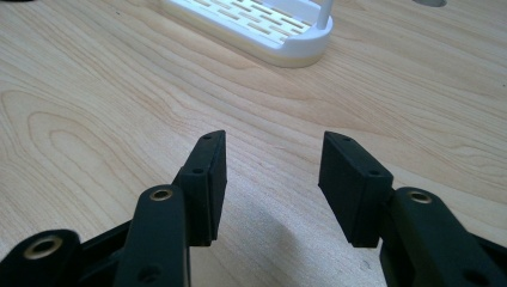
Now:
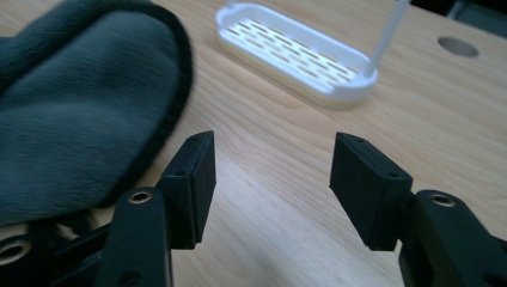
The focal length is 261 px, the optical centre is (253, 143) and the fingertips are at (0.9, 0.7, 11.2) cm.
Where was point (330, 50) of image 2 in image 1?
[285, 6]
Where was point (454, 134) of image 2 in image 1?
[417, 85]
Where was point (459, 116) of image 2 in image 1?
[423, 66]
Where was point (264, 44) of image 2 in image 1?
[212, 3]
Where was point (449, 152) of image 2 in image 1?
[410, 104]
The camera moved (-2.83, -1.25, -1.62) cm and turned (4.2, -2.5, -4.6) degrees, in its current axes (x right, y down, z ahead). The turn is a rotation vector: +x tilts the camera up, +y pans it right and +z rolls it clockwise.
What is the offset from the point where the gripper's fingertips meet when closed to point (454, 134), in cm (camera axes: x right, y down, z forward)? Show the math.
Same point in image 1: (417, 85)
Lens distortion: small, but the point shifts too little to triangulate reliably
Estimated depth: about 21.6 cm
Right of the camera: about 16.9 cm
Down from the camera: about -0.7 cm
Offset = (right, down, depth) - fingertips = (16.9, -0.7, 21.6) - (0.9, 0.7, 11.2) = (16.0, -1.4, 10.4) cm
Is that point where the fingertips would close? no
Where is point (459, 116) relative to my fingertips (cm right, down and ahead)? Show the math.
Same point in image 1: (423, 66)
Lens distortion: small, but the point shifts too little to triangulate reliably
Estimated depth: about 23.3 cm
Right of the camera: about 18.7 cm
Down from the camera: about -2.4 cm
Offset = (right, down, depth) - fingertips = (18.7, -2.4, 23.3) - (0.9, 0.7, 11.2) = (17.8, -3.1, 12.1) cm
Is that point where the fingertips would close? no
